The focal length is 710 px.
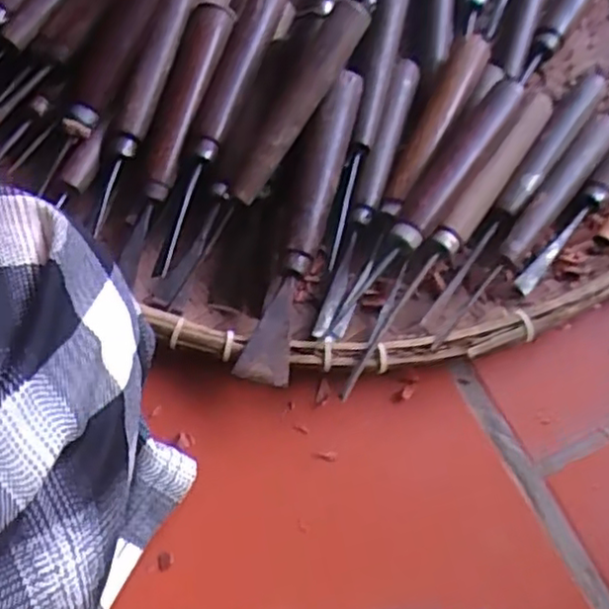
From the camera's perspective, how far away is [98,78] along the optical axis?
37.5 cm

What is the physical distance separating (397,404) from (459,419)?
0.032 metres

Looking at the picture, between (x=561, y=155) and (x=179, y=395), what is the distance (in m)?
0.245

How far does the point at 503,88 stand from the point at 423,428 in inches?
7.40

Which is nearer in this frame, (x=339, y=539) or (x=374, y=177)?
(x=339, y=539)

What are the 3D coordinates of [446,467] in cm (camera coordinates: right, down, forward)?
(7.2, 8.2, 36.0)

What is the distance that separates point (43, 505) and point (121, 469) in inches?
1.29

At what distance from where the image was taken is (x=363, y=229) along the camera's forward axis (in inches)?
15.02

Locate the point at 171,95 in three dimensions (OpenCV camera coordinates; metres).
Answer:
(-0.072, -0.112, 0.381)

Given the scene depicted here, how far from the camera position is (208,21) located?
38.5 cm

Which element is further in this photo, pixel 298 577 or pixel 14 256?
pixel 298 577

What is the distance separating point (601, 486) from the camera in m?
0.359

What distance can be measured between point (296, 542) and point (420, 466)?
0.240ft

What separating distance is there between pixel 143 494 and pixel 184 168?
0.168 metres

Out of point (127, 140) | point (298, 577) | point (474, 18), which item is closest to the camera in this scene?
point (298, 577)

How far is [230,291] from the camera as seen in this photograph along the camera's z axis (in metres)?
0.375

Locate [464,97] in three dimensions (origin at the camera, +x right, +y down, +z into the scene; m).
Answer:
(0.087, -0.114, 0.399)

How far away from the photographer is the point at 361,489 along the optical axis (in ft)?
1.157

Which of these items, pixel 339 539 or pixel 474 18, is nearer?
pixel 339 539

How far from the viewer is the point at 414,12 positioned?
1.457 feet

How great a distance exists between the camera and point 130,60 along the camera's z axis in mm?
379

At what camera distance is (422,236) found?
0.363 meters

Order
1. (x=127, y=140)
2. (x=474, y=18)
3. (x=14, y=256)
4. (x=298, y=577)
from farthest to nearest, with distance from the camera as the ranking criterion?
1. (x=474, y=18)
2. (x=127, y=140)
3. (x=298, y=577)
4. (x=14, y=256)
